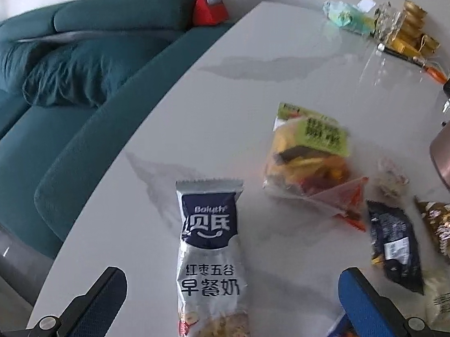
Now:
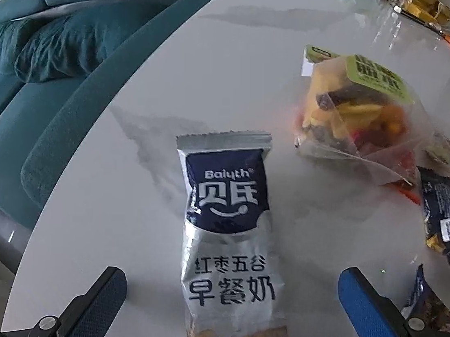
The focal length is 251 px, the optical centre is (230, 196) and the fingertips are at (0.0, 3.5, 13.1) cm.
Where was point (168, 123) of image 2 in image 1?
[171, 169]
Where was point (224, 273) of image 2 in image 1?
[205, 276]
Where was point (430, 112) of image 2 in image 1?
[396, 151]
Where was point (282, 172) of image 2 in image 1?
[252, 207]
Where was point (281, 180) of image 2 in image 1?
[251, 213]
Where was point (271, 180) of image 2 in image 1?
[241, 213]
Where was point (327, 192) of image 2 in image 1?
[286, 222]
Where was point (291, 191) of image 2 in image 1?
[258, 221]
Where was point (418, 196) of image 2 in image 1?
[364, 225]
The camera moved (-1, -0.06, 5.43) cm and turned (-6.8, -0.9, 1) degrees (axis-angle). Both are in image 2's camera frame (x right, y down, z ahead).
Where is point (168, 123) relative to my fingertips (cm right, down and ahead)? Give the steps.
In image 1: (171, 169)
Lens distortion: too large to triangulate
Depth ≈ 15.4 cm
Right of the camera ≈ -4.0 cm
Down from the camera ≈ -4.7 cm
Offset = (right, down, depth) - fingertips = (-4.0, -4.7, 15.4) - (0.0, 3.5, 13.1) = (-4.0, -8.2, 2.3) cm
Between the fingers? no
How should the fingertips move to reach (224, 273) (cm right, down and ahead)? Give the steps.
In image 1: (205, 276)
Lens distortion: small
With the camera's turn undone = (205, 276) rotated by (6.8, 0.9, -1) degrees = (211, 245)
Parallax in y = 245 - 273 = -28 px
Pixels from centre = 245 - 196 = 49 px
Depth = (focal length × move down - pixels from centre × move ahead) / parallax = (251 × (-0.06) - 49 × 5.43) / (-28) = (-15.06 - 266.07) / (-28) = -281.13 / (-28) = 10.0 cm
Right of the camera = (x - centre x) × depth / focal length = (224 - 230) × 10.0 / 251 = -0.2 cm
Down from the camera = (y - centre y) × depth / focal length = (273 - 196) × 10.0 / 251 = 3.1 cm
Offset = (right, down, depth) - fingertips = (-0.2, 3.1, 10.0) - (0.0, 3.5, 13.1) = (-0.2, -0.4, -3.1) cm
Between the fingers? maybe
